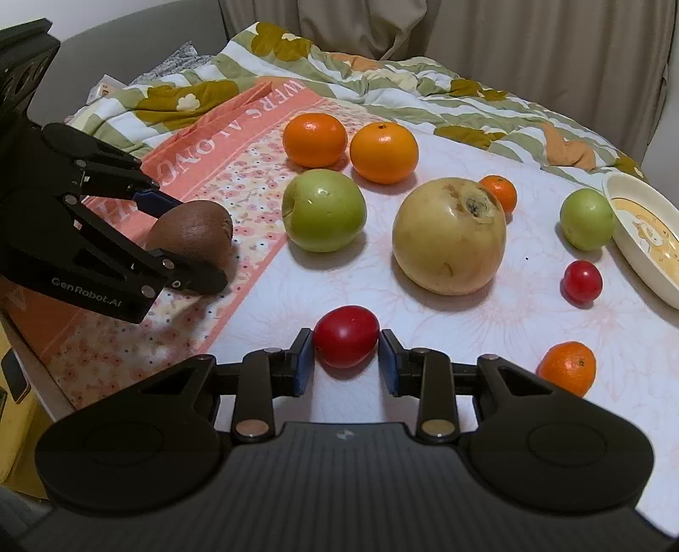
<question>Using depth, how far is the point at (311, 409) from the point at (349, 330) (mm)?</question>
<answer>approx 50 millimetres</answer>
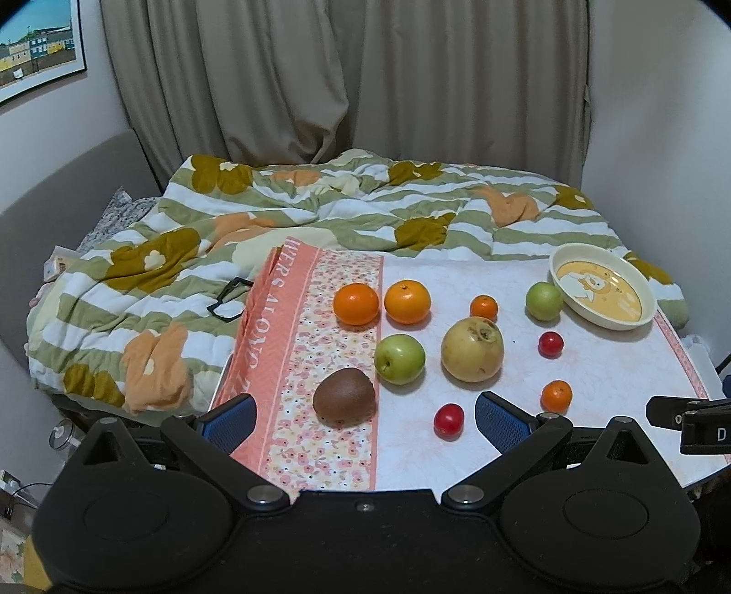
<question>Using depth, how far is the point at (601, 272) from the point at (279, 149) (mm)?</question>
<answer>approx 1344 millimetres</answer>
